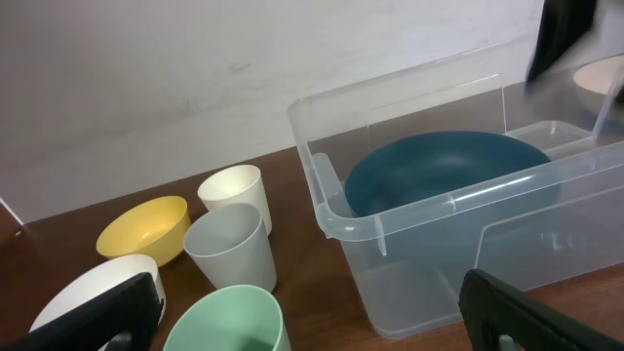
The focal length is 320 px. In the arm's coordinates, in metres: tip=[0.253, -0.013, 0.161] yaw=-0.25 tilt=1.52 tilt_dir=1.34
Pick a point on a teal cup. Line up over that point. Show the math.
Teal cup: at (232, 322)
Going straight down, the gripper lands: below the image
Error right in the image ≈ -0.088 m
Error up in the image ≈ 0.084 m
Image right, in the arm's axes = (cos(yaw), sin(yaw)) = (cos(-0.25), sin(-0.25)) = (0.969, -0.247)
Image up, in the arm's axes = (-sin(yaw), cos(yaw)) = (0.247, 0.969)
Move = error right · image right + error up · image up = -0.088 · (0.969, -0.247) + 0.084 · (0.247, 0.969) = (-0.065, 0.103) m
Target = tip + move = (0.253, -0.013) + (-0.065, 0.103) = (0.188, 0.090) m
Length of the move = √((-0.065)² + 0.103²) = 0.122 m
Lined up to begin with (within 0.02 m)? 0.122 ≥ 0.02, so no
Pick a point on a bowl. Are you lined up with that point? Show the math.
Bowl: at (146, 232)
Going straight down, the gripper lands: below the image
Error right in the image ≈ -0.291 m
Error up in the image ≈ 0.294 m
Image right, in the arm's axes = (cos(yaw), sin(yaw)) = (cos(-0.25), sin(-0.25)) = (0.969, -0.247)
Image up, in the arm's axes = (-sin(yaw), cos(yaw)) = (0.247, 0.969)
Move = error right · image right + error up · image up = -0.291 · (0.969, -0.247) + 0.294 · (0.247, 0.969) = (-0.209, 0.357) m
Target = tip + move = (0.253, -0.013) + (-0.209, 0.357) = (0.044, 0.344) m
Length of the move = √((-0.209)² + 0.357²) = 0.414 m
Lined up (within 0.02 m)? 0.414 ≥ 0.02, so no
